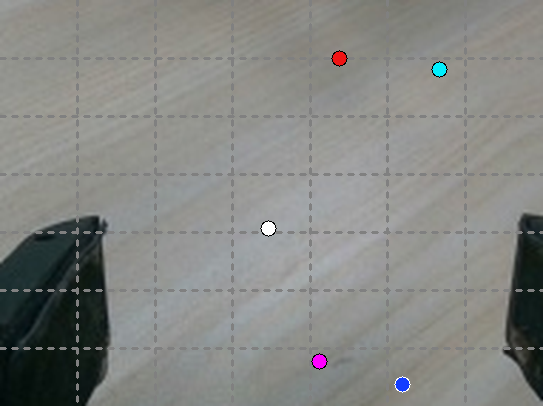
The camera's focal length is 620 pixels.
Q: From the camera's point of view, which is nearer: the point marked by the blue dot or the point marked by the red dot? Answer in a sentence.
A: That's the point marked by the blue dot.
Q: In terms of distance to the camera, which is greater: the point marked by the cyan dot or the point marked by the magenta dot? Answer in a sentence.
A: The point marked by the cyan dot is further.
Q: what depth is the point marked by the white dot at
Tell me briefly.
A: Approximately 5.7 inches.
